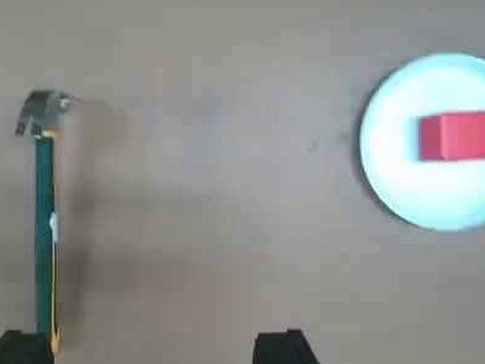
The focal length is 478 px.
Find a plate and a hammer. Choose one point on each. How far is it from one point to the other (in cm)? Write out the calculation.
Plate: at (448, 196), depth ~ 51.9 cm
Hammer: at (43, 215), depth ~ 48.2 cm
Gap across the image ~ 43.3 cm
Depth gap = 51.9 - 48.2 = 3.7 cm
Distance = sqrt(gap across the image**2 + depth gap**2) = sqrt(43.3**2 + 3.7**2) = 43.5 cm
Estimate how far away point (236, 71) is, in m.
0.520
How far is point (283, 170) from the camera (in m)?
0.525
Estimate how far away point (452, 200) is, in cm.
51.9
